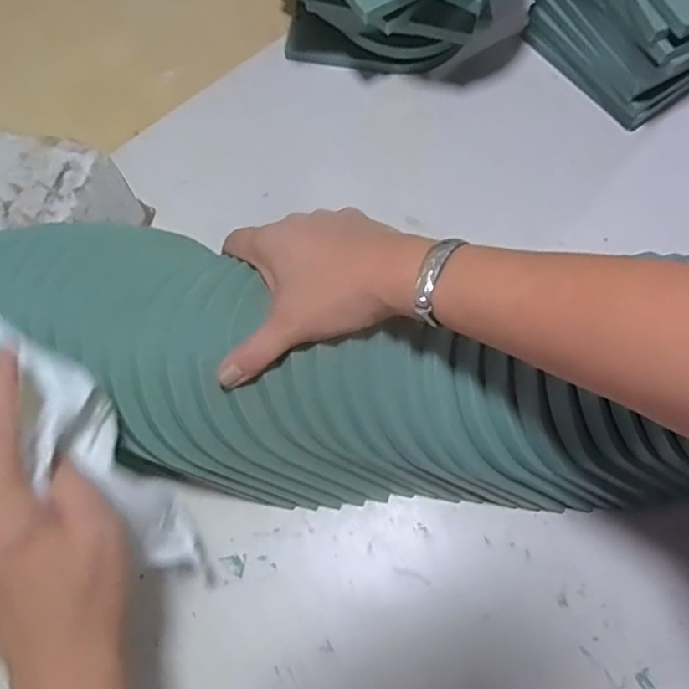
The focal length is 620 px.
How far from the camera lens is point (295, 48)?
619 millimetres

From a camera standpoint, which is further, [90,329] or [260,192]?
[260,192]

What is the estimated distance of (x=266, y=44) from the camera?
63.6 cm

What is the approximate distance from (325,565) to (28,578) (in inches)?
9.12

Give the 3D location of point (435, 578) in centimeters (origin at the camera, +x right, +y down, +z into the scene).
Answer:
(6.8, 17.3, 44.5)

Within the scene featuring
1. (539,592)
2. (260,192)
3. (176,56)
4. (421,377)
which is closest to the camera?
(421,377)

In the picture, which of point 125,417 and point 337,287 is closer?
point 337,287

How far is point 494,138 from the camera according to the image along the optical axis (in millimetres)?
590

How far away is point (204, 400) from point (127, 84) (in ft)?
1.567

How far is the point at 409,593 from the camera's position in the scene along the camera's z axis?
0.442 meters

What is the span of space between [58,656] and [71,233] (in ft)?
0.856

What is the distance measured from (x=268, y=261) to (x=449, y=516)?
235 millimetres

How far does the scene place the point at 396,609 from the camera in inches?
17.30

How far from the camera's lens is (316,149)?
0.587 metres

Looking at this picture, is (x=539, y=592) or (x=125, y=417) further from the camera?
(x=539, y=592)

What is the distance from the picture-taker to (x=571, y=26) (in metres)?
0.569

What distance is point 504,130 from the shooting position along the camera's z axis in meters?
0.594

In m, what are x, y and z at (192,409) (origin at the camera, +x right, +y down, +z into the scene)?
(-0.092, 0.041, 0.383)

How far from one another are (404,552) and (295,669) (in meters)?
0.111

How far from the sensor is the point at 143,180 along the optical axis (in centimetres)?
58.2

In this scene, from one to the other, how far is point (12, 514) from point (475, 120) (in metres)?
0.506

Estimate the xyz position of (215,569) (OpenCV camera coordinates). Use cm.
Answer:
(-9.4, 16.8, 45.7)

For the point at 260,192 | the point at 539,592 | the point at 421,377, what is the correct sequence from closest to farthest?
the point at 421,377 → the point at 539,592 → the point at 260,192
